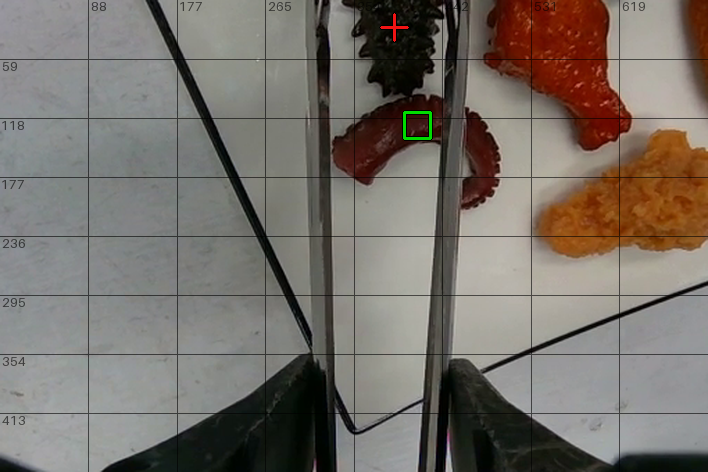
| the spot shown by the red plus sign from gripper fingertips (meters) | 0.110 |
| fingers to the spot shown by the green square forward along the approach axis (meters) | 0.081 |
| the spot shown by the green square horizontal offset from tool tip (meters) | 0.009 right |
